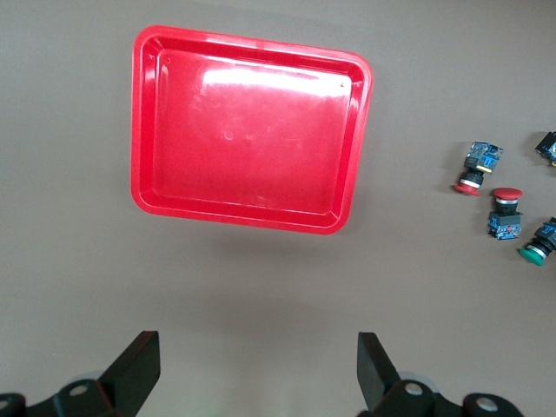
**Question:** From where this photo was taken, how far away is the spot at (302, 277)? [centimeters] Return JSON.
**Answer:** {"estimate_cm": 57.2}

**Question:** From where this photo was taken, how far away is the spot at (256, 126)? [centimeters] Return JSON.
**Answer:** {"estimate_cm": 50.6}

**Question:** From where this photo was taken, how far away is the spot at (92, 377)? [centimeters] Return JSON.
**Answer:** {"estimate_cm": 61.7}

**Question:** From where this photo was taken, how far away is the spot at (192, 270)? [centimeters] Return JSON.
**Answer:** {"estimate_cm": 56.6}

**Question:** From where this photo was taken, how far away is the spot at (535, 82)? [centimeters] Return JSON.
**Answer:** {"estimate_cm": 49.7}

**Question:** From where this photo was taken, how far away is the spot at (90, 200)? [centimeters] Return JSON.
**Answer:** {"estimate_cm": 53.2}

